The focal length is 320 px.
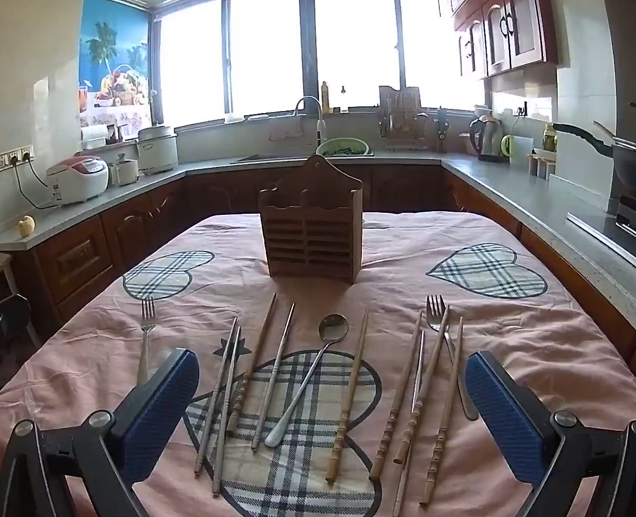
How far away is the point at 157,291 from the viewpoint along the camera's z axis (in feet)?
1.564

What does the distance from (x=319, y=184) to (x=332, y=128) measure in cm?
166.9

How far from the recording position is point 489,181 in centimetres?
93.6

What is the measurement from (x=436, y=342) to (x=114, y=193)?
1496 millimetres

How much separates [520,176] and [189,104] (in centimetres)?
241.9

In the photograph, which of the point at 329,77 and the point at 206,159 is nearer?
the point at 329,77

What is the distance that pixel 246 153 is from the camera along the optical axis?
7.160 ft

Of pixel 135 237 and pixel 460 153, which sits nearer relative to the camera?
pixel 135 237

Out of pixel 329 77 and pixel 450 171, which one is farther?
pixel 329 77

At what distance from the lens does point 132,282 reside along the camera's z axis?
506 millimetres

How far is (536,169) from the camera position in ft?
3.470

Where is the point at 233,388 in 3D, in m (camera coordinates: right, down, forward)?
(-0.086, 0.130, 0.293)

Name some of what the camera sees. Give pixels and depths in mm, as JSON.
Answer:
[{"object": "slatted brown wooden utensil holder", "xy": [314, 230], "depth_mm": 464}, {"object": "long-handled stainless steel spoon", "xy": [276, 433], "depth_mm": 241}, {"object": "single metal chopstick", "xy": [274, 375], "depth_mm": 304}]

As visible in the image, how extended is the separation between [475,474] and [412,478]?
5.0 cm

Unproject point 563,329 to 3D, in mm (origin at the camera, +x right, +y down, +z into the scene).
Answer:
(302, 89, 299)

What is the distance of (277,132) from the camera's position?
206.6 cm

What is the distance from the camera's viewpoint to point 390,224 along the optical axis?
0.708 metres

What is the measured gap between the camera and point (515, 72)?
1.023 metres
